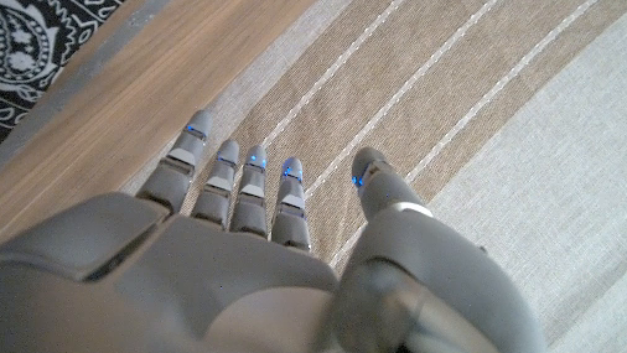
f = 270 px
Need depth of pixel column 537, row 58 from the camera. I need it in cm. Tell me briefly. About 51.1 cm.
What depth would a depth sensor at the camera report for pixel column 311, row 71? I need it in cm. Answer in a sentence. I'd say 46.6 cm.
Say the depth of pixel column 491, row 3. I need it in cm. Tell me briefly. Roughly 49.6 cm from the viewpoint.
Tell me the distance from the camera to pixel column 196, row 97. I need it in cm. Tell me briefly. Somewhere near 38.3 cm.
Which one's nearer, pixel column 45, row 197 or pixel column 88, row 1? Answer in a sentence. Pixel column 88, row 1 sits closer.
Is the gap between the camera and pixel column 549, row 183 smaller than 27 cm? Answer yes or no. no
